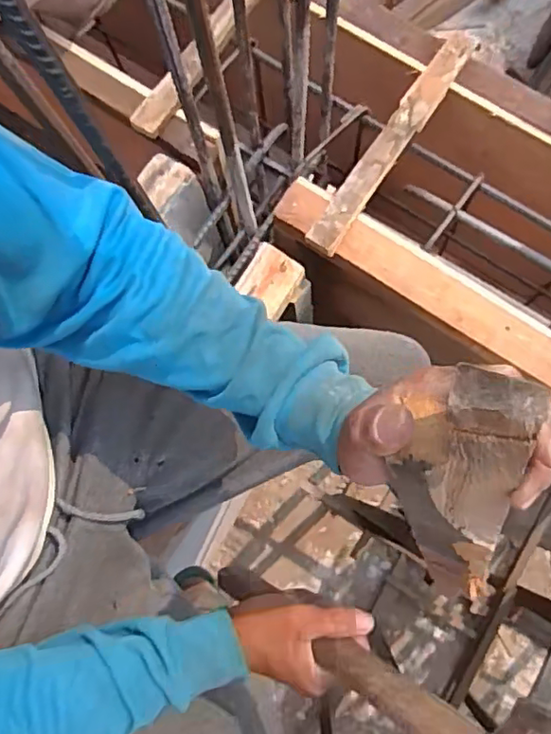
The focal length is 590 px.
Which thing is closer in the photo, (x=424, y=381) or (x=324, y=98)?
(x=424, y=381)

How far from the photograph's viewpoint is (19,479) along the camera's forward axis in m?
0.456

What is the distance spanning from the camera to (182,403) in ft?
1.758

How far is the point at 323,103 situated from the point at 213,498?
526mm

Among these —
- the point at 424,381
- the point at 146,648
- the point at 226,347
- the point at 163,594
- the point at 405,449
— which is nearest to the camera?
the point at 405,449

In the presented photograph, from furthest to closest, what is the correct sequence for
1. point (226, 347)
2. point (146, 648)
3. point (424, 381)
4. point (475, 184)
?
point (475, 184)
point (146, 648)
point (226, 347)
point (424, 381)

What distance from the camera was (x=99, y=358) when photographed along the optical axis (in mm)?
413

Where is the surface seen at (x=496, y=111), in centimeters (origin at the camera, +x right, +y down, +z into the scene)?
(27.0, -31.3, 69.9)

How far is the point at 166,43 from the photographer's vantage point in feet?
1.537

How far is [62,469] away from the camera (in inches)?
20.19

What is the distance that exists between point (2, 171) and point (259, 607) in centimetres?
35.0

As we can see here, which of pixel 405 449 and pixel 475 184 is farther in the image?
pixel 475 184

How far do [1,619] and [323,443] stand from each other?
1.127 ft

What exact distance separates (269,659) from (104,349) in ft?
0.845

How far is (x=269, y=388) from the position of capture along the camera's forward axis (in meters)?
0.362

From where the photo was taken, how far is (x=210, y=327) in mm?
375

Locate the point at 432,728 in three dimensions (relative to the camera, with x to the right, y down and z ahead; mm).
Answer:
(92, 212, 341)

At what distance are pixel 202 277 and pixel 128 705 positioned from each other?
31.2 cm

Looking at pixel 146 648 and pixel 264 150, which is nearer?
pixel 146 648

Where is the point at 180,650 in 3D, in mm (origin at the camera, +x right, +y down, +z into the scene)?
(-71, 213, 447)

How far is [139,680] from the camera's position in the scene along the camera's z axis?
438 millimetres

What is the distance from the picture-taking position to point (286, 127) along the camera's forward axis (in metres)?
0.762

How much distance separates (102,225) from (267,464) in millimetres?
292
